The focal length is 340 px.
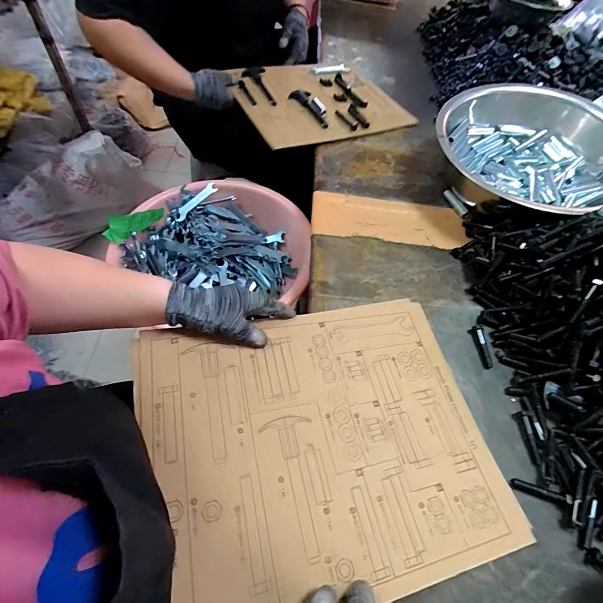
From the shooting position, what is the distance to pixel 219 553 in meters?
0.295

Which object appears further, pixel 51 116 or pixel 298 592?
pixel 51 116

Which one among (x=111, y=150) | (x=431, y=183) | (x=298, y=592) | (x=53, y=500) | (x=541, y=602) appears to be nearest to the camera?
(x=53, y=500)

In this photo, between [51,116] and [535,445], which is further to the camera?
[51,116]

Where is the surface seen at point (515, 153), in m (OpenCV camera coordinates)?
(0.459, -0.316, 0.721)

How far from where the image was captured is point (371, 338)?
45.6 centimetres

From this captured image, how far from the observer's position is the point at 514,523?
0.359 meters

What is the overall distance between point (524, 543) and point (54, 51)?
1.803 meters

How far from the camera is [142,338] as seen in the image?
38.0 centimetres

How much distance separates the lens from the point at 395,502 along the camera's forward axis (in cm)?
34.9

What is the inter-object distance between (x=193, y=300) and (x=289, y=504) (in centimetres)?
22.9

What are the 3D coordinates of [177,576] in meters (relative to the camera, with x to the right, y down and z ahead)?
(-0.103, 0.228, 0.280)

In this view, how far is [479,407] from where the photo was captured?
1.424 ft

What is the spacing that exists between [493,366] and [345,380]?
0.717 ft

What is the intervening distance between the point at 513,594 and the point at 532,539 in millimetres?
55

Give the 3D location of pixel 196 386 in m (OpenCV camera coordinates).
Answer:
(-0.115, 0.093, 0.366)

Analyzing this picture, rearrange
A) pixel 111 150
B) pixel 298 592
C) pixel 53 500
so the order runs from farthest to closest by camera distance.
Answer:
pixel 111 150 → pixel 298 592 → pixel 53 500

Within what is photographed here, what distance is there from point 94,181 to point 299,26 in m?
0.881

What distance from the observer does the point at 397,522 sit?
1.111 ft

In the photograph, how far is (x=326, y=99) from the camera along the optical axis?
80.1cm

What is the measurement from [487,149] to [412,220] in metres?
0.293

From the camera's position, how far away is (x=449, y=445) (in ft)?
1.299

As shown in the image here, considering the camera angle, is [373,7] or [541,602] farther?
[373,7]
